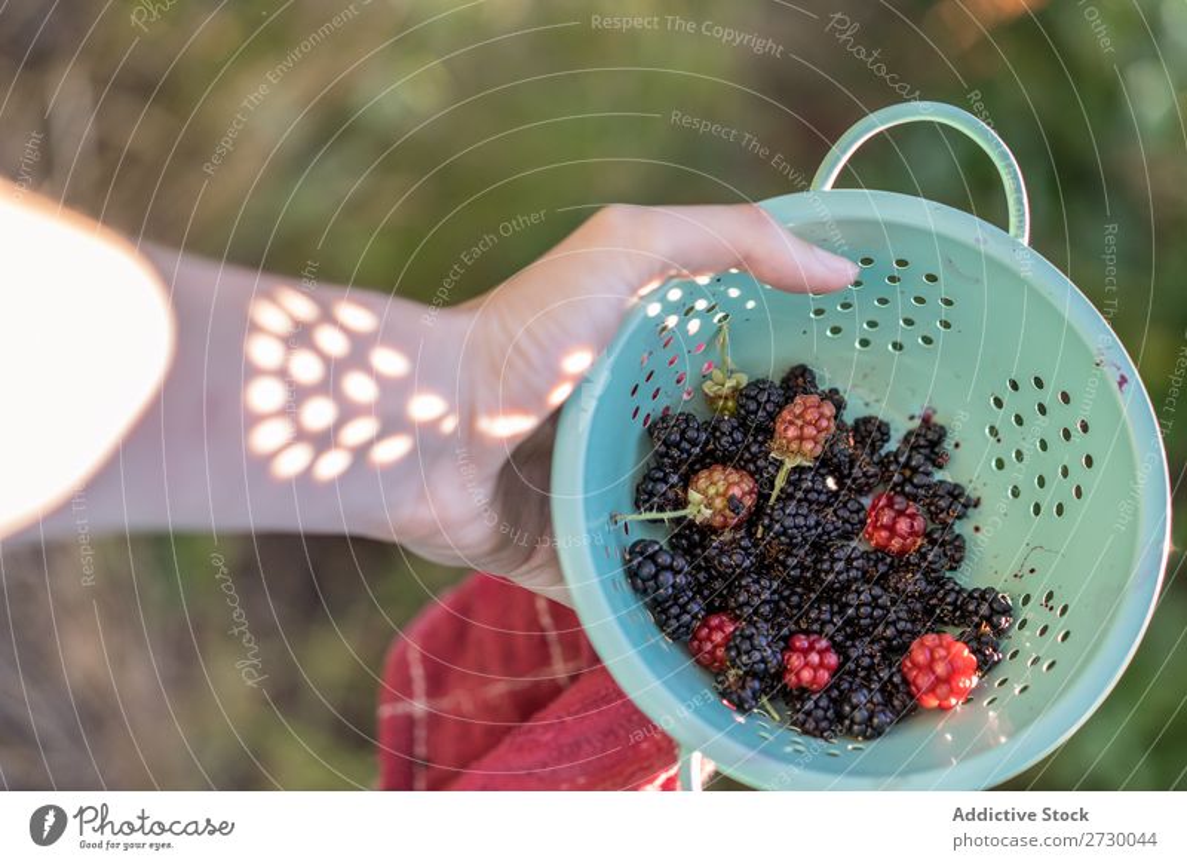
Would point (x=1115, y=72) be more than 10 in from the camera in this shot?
yes

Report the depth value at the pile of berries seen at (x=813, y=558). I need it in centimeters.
I'd say 49.1 cm.

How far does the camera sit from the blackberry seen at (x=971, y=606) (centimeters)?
Roughly 48.4 cm from the viewpoint.

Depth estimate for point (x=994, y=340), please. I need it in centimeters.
Somewhere near 48.8 cm.

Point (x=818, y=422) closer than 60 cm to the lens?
yes

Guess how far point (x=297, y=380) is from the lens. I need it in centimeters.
52.3 cm.

